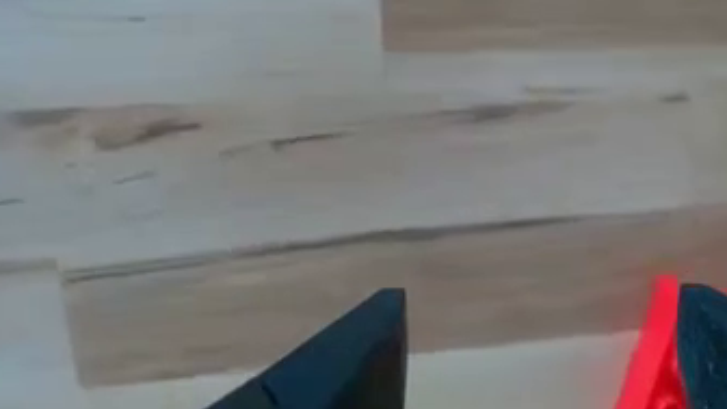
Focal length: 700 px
In this image, the depth of pixel (498,256) is roughly 235 mm.
Between pixel (686,323) and pixel (715,24), the one that comes first in depth is pixel (686,323).
The scene depth at pixel (223,44) is 219 mm.
Pixel (535,135) is at a depth of 226 mm.
